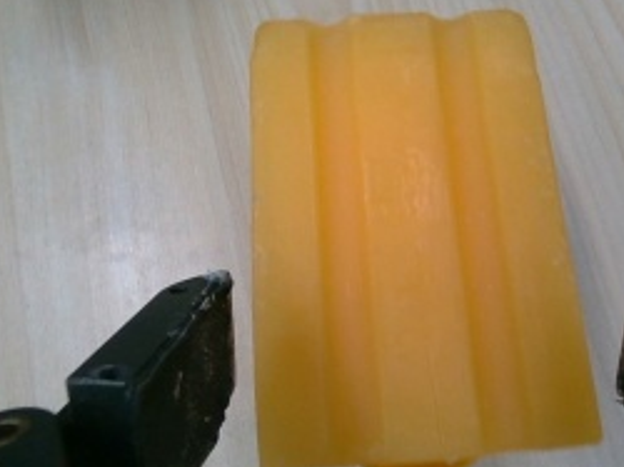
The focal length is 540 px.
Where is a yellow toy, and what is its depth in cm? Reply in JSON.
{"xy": [420, 233], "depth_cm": 12.1}
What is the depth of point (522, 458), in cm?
19.2
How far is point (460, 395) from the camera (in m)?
0.112
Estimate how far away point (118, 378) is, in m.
0.065
